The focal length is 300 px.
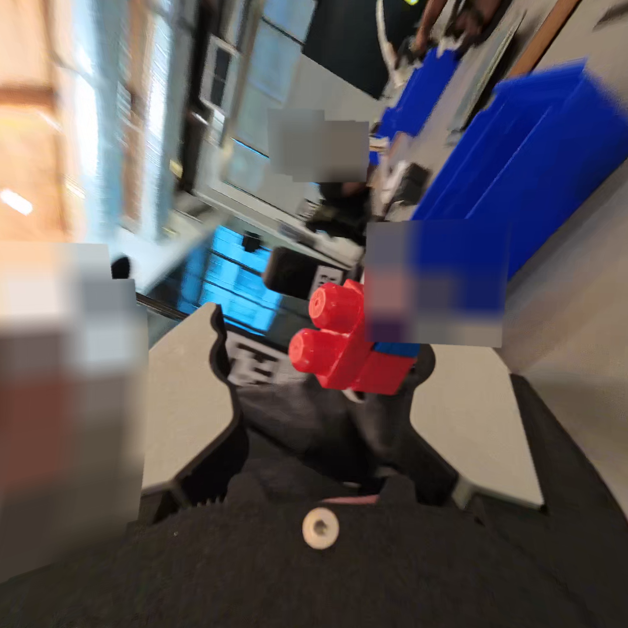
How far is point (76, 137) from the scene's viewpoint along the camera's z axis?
97.36 inches

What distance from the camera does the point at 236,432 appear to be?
2.74 inches

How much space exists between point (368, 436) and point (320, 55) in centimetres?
396.9

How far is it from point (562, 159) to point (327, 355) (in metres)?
0.320

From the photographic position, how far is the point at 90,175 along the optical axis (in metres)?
2.639

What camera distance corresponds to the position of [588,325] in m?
0.250

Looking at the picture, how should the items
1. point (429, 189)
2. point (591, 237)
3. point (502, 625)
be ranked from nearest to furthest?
point (502, 625) < point (591, 237) < point (429, 189)

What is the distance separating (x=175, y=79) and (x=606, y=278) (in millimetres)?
3772

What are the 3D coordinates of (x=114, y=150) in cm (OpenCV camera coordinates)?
(-171.8, -139.8, 269.1)

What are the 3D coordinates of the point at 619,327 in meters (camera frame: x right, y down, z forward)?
(0.243, 0.012, 0.226)

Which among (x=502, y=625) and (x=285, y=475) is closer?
(x=502, y=625)

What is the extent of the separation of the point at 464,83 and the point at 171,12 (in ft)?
9.452

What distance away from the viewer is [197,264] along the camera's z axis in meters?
4.939

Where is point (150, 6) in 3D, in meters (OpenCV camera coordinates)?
(-1.305, -2.457, 2.529)

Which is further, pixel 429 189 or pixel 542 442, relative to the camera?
pixel 429 189

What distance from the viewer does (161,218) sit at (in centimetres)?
372.5

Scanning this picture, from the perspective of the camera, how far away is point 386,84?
10.631 ft

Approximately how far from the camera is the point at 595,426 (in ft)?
0.696

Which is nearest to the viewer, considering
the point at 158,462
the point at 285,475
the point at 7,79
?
the point at 158,462

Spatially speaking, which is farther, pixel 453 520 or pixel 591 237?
pixel 591 237

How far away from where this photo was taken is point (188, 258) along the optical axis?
15.390 ft

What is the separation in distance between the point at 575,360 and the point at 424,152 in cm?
94.5

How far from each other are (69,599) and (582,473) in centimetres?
9.3
